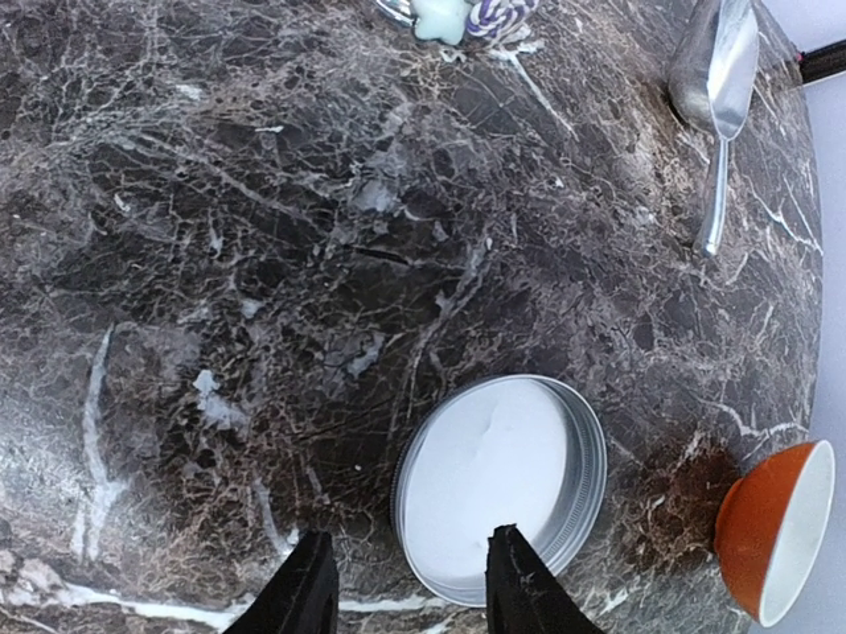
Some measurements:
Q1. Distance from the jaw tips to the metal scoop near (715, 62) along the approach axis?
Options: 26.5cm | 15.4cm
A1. 15.4cm

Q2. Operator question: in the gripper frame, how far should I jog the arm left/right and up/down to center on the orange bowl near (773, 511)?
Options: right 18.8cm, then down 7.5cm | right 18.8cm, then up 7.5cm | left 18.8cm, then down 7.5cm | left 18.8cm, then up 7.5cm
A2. right 18.8cm, then down 7.5cm

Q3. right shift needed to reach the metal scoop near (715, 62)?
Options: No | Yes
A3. Yes

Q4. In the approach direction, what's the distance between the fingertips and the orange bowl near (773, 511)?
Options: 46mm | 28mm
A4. 46mm

